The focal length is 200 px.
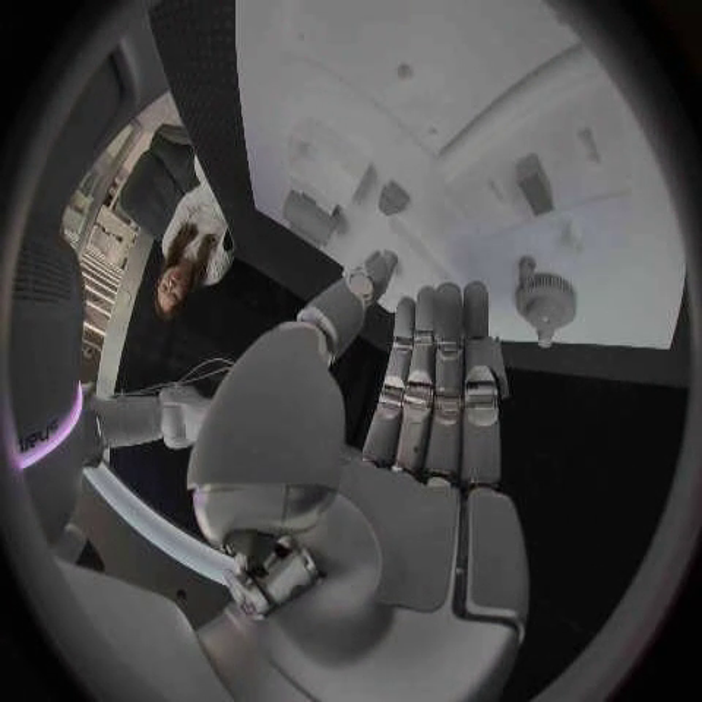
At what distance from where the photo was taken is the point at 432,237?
155 millimetres

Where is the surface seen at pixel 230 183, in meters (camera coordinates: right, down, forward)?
(-0.176, -0.195, 0.215)

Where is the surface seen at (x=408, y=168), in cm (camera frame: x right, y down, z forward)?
(3.8, -10.0, 11.0)

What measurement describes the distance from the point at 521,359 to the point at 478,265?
0.19 metres

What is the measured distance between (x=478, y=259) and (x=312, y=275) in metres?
0.32

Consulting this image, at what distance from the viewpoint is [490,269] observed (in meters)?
0.15

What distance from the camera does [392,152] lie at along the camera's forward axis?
0.340 feet

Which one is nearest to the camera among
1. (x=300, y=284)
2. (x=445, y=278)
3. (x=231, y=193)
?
(x=445, y=278)

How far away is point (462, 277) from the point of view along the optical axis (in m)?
0.18

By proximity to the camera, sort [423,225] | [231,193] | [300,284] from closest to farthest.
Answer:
1. [423,225]
2. [231,193]
3. [300,284]

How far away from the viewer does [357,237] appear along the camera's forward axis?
0.20 meters

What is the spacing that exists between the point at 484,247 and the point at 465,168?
6.5 cm

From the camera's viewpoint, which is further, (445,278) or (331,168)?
(445,278)

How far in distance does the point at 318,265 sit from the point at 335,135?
235 mm

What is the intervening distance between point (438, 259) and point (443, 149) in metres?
0.10

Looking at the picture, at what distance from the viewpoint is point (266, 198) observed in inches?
8.00

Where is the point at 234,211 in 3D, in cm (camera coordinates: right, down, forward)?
(-20.7, -19.9, 28.0)

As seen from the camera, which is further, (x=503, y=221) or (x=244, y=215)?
(x=244, y=215)

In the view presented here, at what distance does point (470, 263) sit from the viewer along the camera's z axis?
0.513 ft

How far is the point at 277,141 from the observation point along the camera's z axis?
0.410 feet

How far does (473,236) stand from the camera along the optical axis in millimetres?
129

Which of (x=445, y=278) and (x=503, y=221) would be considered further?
(x=445, y=278)

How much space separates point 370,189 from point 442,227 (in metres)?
0.06
